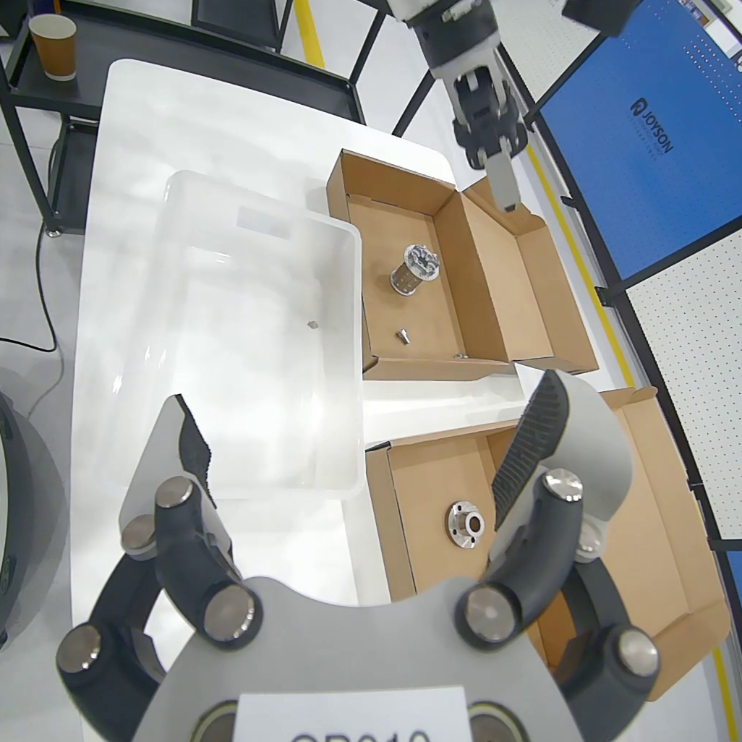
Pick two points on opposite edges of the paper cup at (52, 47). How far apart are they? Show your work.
Physical size ≈ 6.6 cm
Edge pixels: (36, 47), (74, 47)
Apparent size = 74 - 36 = 38 px
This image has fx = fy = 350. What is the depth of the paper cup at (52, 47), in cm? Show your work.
Distance from the camera = focal length × physical size / apparent size = 350 × 6.6 / 38 = 60.8 cm
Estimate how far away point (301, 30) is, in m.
1.74
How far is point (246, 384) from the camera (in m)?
0.37
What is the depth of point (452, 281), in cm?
57.0
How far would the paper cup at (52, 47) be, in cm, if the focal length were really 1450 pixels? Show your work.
Distance from the camera = focal length × physical size / apparent size = 1450 × 6.6 / 38 = 251.8 cm
